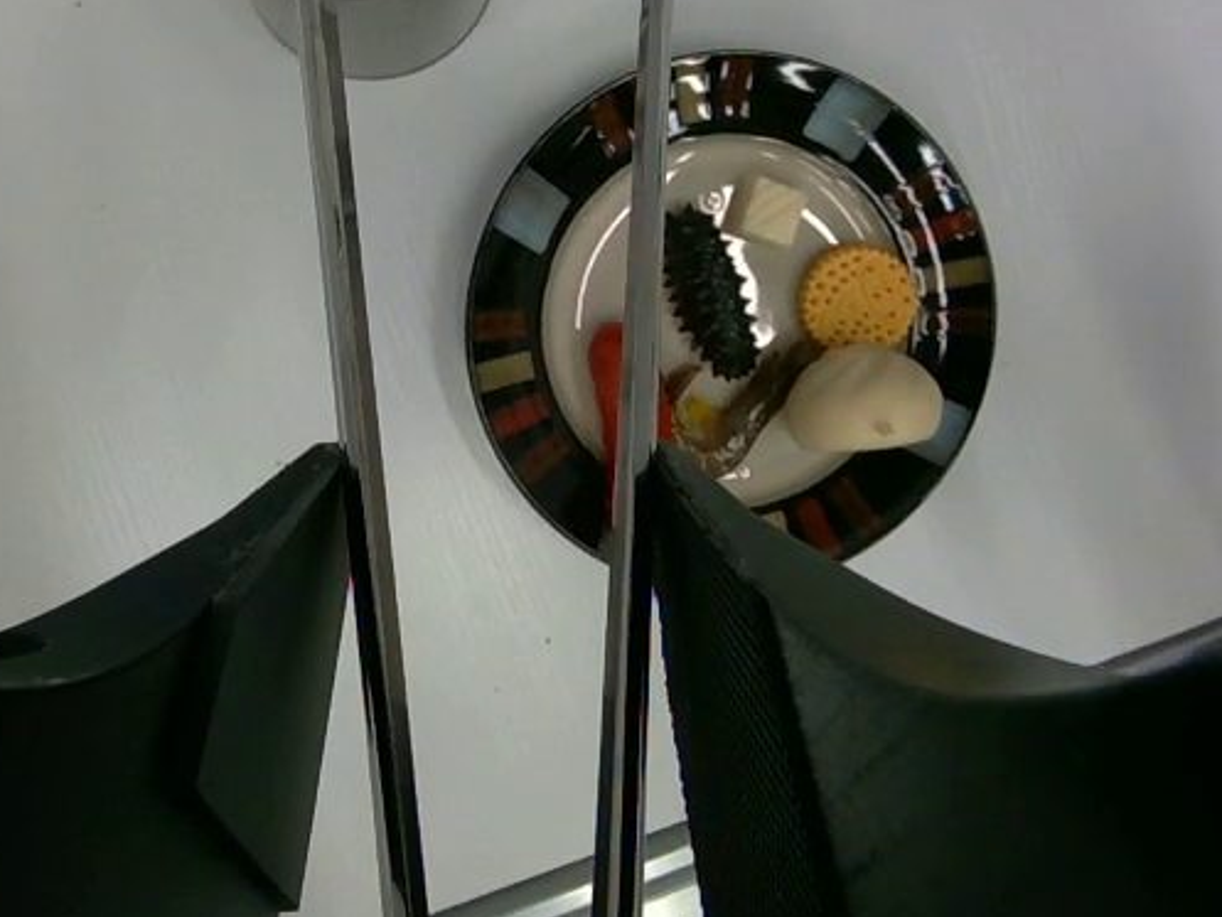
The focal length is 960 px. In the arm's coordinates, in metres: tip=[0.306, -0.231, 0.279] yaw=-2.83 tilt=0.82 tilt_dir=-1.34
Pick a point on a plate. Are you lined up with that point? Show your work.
Plate: pixel (515, 242)
Spot straight below the gripper: (444, 357)
Error right in the image ~ 0.028 m
Error up in the image ~ 0.048 m
Image right, in the arm's axes = (cos(yaw), sin(yaw)) = (cos(-2.83), sin(-2.83)) = (-0.952, -0.307)
Image up, in the arm's axes = (-sin(yaw), cos(yaw)) = (0.307, -0.952)
Move = error right * image right + error up * image up = 0.028 * (-0.952, -0.307) + 0.048 * (0.307, -0.952) = (-0.012, -0.054) m
Target = tip + move = (0.306, -0.231) + (-0.012, -0.054) = (0.294, -0.285) m
Length of the move = sqrt((-0.012)**2 + (-0.054)**2) = 0.055 m
Lined up (within 0.02 m)? 0.055 >= 0.02, so no
